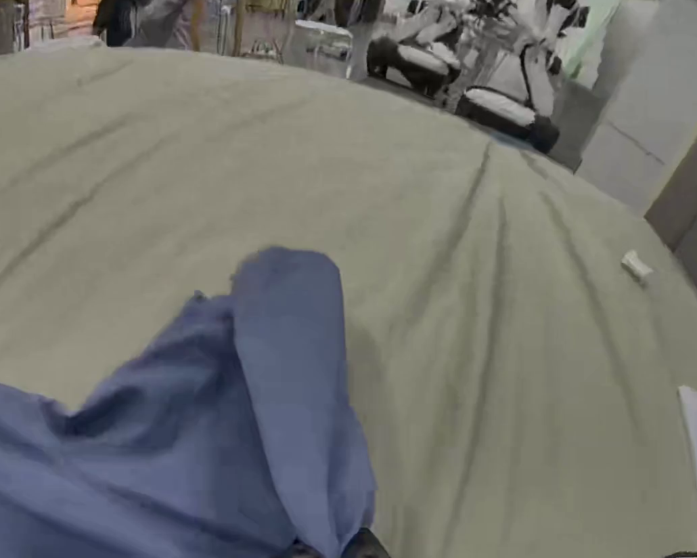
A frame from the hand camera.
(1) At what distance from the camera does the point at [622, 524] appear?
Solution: It's roughly 17.4 centimeters from the lens.
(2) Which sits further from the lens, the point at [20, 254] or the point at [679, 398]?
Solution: It would be the point at [679, 398].
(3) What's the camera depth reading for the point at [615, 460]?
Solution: The point at [615, 460] sits about 21.2 centimeters away.
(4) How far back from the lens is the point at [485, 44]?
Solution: Approximately 286.7 centimeters.
